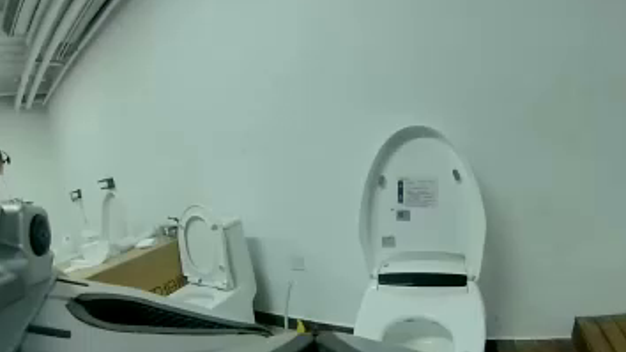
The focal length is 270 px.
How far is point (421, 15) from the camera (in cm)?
86.1
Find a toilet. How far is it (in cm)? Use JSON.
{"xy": [421, 202], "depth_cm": 95.2}
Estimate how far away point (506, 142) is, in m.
0.840
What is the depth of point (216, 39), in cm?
126.3
